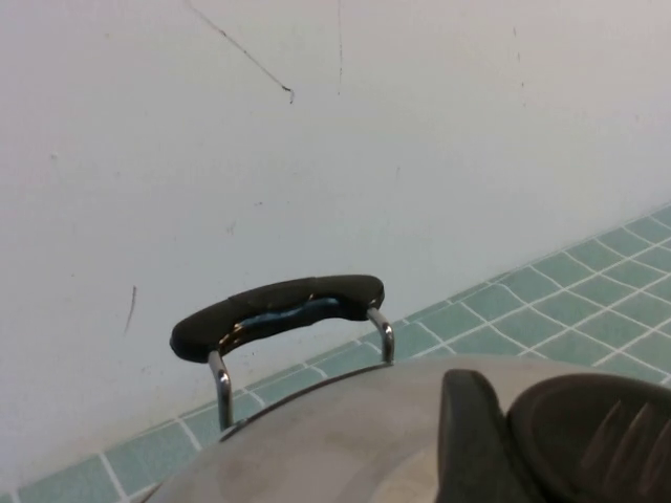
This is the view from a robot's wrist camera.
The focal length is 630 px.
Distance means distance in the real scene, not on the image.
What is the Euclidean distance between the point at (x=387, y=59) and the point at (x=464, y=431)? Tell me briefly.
Straight line: 36.7 cm.
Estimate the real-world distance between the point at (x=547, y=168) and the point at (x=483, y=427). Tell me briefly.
I get 52.1 cm.
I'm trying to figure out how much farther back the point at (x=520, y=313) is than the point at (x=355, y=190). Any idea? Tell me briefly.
Estimated 12.7 cm.
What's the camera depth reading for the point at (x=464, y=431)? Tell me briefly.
Estimated at 8.8 cm.
